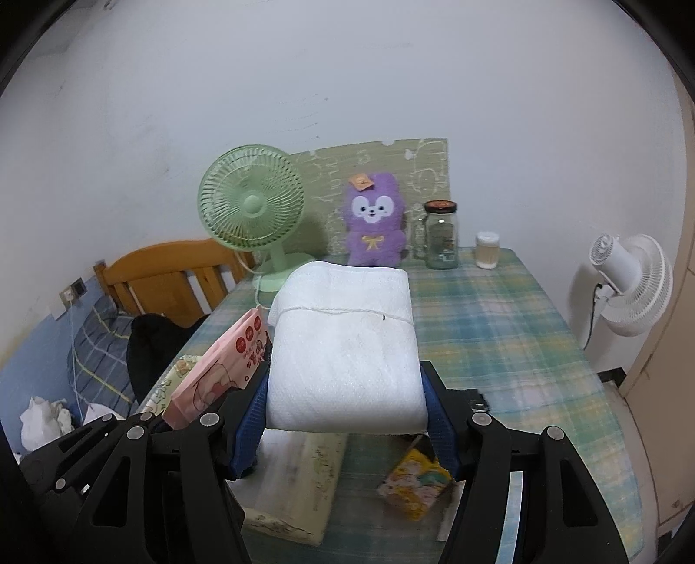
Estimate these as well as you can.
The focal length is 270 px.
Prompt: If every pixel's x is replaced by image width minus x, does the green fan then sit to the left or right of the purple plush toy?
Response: right

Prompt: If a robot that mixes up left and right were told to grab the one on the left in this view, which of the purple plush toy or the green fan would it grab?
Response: the purple plush toy

